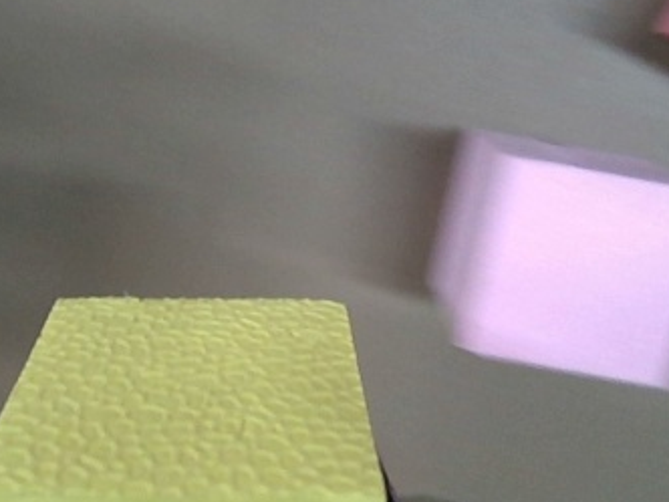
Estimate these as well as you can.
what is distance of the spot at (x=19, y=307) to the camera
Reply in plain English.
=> Looking through the camera, the spot at (x=19, y=307) is about 0.296m away.
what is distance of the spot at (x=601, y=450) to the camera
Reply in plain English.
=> Looking through the camera, the spot at (x=601, y=450) is about 0.316m away.
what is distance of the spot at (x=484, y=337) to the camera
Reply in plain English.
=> Looking through the camera, the spot at (x=484, y=337) is about 0.235m away.
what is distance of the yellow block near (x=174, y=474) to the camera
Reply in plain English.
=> Looking through the camera, the yellow block near (x=174, y=474) is about 0.109m away.
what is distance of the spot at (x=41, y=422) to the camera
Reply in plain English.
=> Looking through the camera, the spot at (x=41, y=422) is about 0.117m away.
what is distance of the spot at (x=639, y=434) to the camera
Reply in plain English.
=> Looking through the camera, the spot at (x=639, y=434) is about 0.313m away.
